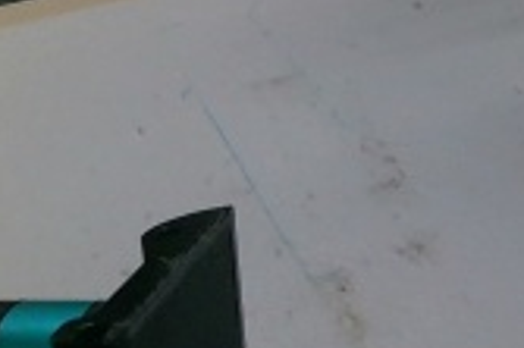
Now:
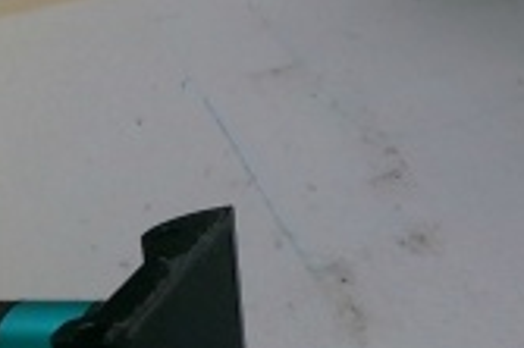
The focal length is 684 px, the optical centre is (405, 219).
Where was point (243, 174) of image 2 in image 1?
[243, 182]
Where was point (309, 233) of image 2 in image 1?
[308, 241]
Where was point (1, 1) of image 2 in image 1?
[6, 11]
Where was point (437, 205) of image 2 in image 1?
[436, 213]
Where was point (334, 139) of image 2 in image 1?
[333, 148]
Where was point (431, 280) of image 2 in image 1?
[429, 288]
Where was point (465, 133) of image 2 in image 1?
[464, 142]
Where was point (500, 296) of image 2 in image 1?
[498, 304]
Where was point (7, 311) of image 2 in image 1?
on the gripper
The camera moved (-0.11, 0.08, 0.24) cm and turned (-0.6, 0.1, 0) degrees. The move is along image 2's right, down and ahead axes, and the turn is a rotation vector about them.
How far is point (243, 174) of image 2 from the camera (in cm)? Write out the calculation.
In image 1: (243, 182)
Lens distortion: small
With the camera's turn undone = (243, 182) rotated by (0.6, -0.1, 0) degrees = (242, 175)
Disparity in x = 242 - 243 = -1 px, too small to triangulate
Depth ≈ 30.0 cm
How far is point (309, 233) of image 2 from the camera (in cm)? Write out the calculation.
In image 1: (308, 241)
Lens distortion: small
With the camera's turn undone = (308, 241) rotated by (0.6, -0.1, 0) degrees = (307, 234)
Disparity in x = 307 - 309 = -2 px, too small to triangulate
Depth ≈ 27.6 cm
